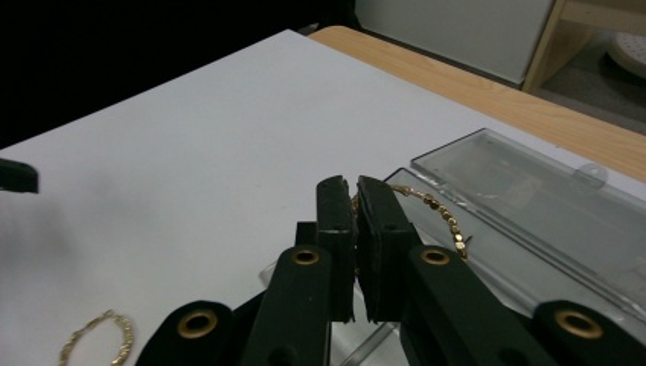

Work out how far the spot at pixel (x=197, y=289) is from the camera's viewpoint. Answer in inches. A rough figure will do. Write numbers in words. nine inches
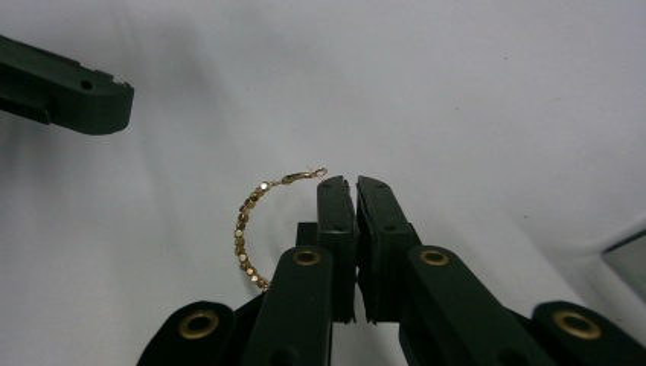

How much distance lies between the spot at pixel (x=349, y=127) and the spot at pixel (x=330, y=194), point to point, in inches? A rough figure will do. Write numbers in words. three inches
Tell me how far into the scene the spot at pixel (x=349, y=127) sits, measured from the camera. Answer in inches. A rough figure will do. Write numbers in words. six inches
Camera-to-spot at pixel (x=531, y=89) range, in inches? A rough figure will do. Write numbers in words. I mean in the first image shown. fifty-three inches
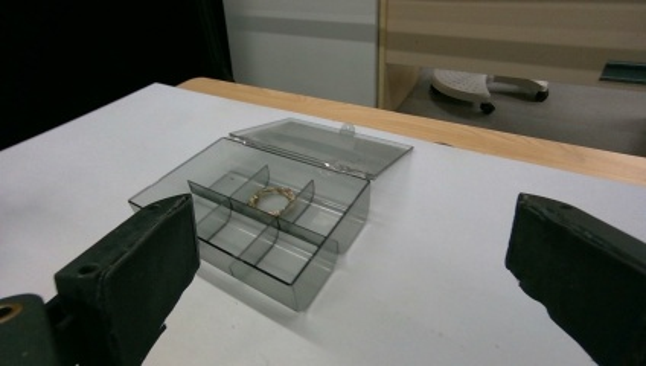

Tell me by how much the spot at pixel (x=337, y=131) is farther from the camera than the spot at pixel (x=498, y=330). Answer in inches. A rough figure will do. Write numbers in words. nine inches
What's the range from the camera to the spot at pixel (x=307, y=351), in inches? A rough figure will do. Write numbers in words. nine inches
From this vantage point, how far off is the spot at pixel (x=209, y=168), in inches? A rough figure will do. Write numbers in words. fourteen inches
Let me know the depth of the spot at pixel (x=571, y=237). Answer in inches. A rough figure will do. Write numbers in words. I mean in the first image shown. nine inches
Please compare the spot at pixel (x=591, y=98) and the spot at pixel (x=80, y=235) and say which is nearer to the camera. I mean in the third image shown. the spot at pixel (x=80, y=235)
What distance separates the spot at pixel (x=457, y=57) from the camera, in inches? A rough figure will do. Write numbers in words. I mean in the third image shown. fifty-three inches
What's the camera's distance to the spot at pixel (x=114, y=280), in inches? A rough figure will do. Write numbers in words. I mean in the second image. five inches
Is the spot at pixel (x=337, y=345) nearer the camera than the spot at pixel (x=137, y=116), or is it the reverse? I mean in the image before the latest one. the spot at pixel (x=337, y=345)
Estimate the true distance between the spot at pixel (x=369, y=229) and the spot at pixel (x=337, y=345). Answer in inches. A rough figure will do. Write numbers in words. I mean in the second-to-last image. two inches
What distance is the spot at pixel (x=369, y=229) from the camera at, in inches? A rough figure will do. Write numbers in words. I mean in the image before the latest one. three inches
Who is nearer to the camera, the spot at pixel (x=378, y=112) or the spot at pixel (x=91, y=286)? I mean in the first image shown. the spot at pixel (x=91, y=286)
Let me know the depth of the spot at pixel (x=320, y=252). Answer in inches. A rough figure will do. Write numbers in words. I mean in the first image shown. three inches
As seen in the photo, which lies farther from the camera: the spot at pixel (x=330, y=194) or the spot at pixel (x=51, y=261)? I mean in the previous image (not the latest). the spot at pixel (x=51, y=261)
